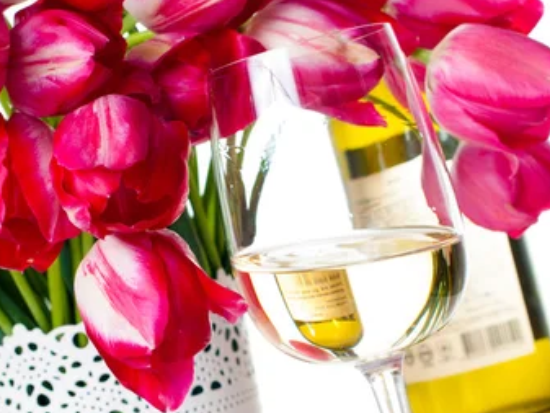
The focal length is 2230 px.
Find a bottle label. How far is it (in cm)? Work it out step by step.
Pixel: (483, 289)
Opposite edges: (382, 170), (501, 359)
Size in the image = sqrt((501 - 382)**2 + (359 - 170)**2) = 223 px
Physical size ~ 10.2 cm
Depth = focal length * physical size / size in the image = 2230 * 10.2 / 223 = 102.0 cm
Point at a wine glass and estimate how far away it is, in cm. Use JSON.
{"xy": [338, 230], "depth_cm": 74.4}
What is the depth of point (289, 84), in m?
0.724
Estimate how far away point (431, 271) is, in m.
0.738
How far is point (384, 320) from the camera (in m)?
0.743
